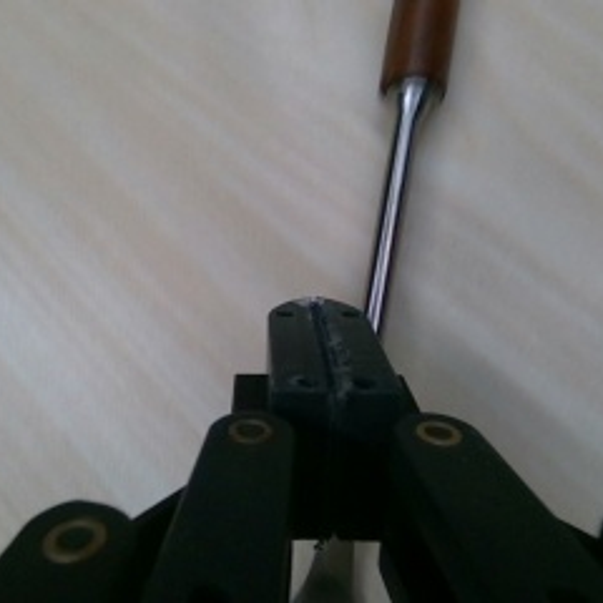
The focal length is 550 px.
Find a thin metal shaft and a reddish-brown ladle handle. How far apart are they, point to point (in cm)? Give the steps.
Thin metal shaft: pixel (415, 89), depth ≈ 14.1 cm
Reddish-brown ladle handle: pixel (420, 43), depth ≈ 14.0 cm
Offset across the image ≈ 1.1 cm
Depth offset = 14.1 − 14.0 = 0.1 cm
Distance = √(offset across the image² + depth offset²) = √(1.1² + 0.1²) = 1.1 cm
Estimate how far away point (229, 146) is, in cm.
15.7
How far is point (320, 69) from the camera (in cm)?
15.7
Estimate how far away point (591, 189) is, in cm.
13.9
